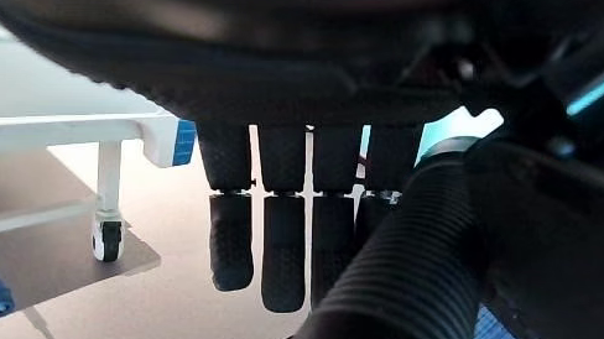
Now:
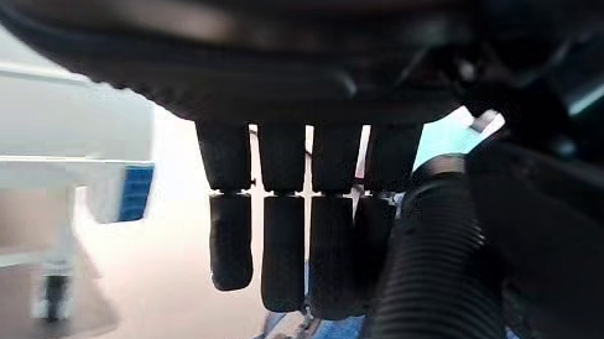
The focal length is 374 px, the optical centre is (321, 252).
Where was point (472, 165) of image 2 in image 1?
on the gripper
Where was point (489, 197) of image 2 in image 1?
on the gripper
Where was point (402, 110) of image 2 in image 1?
on the gripper
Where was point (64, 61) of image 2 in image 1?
on the gripper
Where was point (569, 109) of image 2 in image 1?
on the gripper
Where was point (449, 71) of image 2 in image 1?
on the gripper
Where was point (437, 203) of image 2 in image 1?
on the gripper
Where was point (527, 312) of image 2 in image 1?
on the gripper
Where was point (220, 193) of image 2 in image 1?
on the gripper
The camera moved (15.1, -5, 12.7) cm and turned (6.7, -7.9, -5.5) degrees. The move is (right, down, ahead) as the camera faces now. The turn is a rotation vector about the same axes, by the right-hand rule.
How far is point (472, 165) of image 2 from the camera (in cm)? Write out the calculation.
In image 1: it moves with the camera, so can't triangulate
Estimated depth ≈ 7.0 cm
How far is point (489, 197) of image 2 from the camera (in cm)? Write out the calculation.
In image 1: it moves with the camera, so can't triangulate
Estimated depth ≈ 6.8 cm
